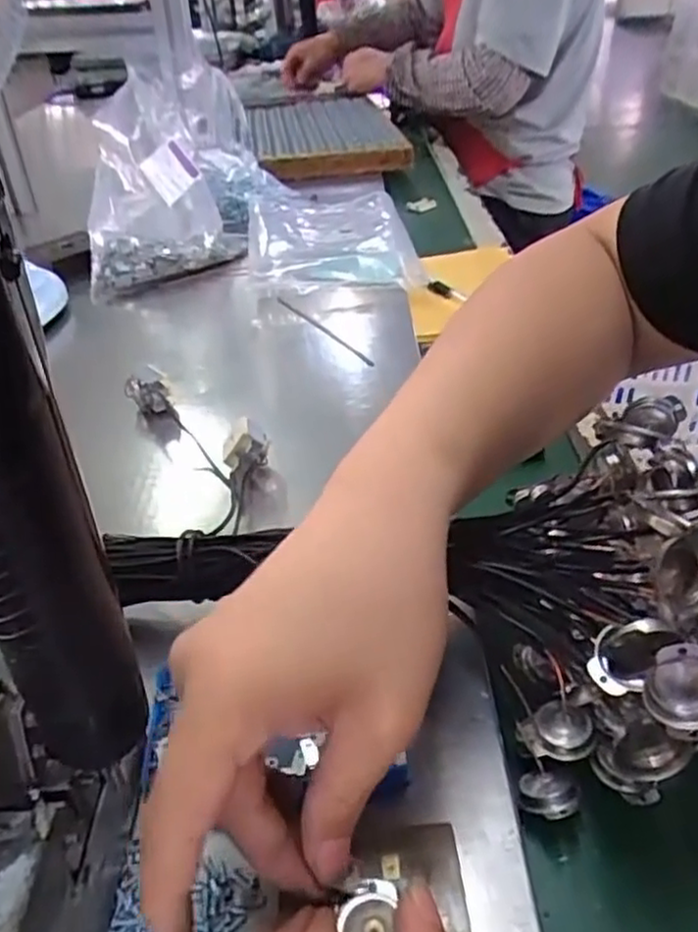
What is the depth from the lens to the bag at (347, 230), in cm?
84.2
